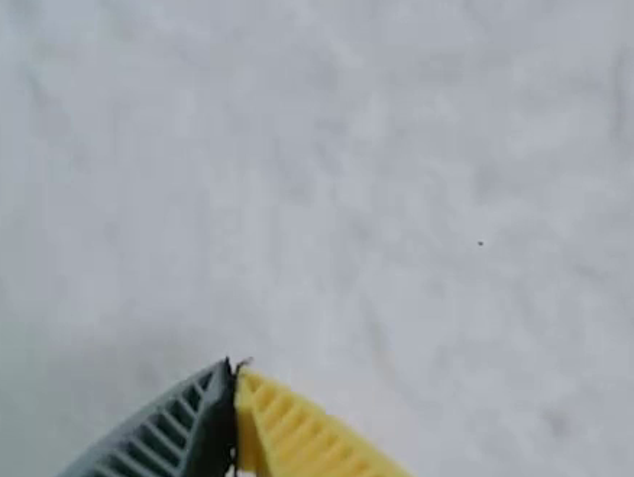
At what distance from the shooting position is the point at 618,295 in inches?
5.96

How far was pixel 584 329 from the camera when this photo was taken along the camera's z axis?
14.9cm

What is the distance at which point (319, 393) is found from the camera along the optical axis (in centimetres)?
14.4

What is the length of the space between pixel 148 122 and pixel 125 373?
61 mm

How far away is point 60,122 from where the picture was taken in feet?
0.523

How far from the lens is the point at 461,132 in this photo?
0.161 meters

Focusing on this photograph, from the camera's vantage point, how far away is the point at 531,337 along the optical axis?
5.85 inches

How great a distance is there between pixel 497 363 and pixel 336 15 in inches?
3.67

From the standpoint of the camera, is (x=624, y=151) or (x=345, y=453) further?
(x=624, y=151)

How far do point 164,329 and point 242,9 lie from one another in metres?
0.083

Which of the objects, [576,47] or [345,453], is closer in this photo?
[345,453]

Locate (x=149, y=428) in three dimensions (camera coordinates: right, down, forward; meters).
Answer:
(-0.028, 0.031, 0.105)

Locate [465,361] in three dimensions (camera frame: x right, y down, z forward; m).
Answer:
(0.033, 0.028, 0.147)

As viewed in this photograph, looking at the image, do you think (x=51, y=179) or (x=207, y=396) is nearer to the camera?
(x=207, y=396)

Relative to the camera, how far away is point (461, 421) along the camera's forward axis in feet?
0.471

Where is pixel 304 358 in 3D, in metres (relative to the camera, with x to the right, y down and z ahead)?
(-0.003, 0.027, 0.146)

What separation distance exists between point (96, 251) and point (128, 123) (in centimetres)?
3.3

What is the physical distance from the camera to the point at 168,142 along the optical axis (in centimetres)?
15.9

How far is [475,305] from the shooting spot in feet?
0.492

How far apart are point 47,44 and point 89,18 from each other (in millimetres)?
12

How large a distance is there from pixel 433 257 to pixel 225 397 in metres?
0.061
